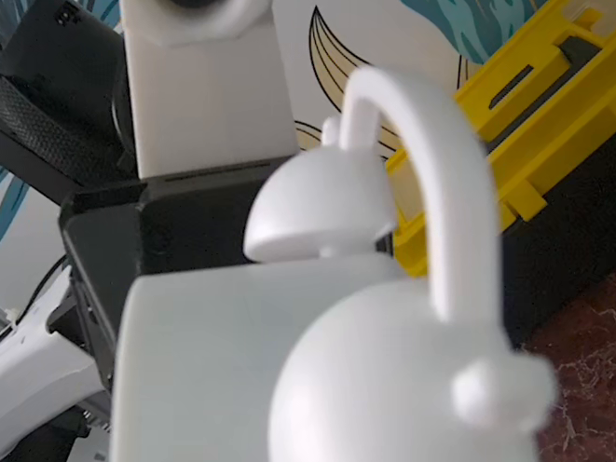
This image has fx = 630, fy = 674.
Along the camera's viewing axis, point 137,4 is 158 millimeters out.
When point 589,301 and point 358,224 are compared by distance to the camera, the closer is point 358,224.
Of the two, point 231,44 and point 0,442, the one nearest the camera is point 231,44.
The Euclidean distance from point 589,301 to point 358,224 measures 575 millimeters.
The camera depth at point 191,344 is 77 millimeters.
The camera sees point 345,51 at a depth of 647 millimeters.
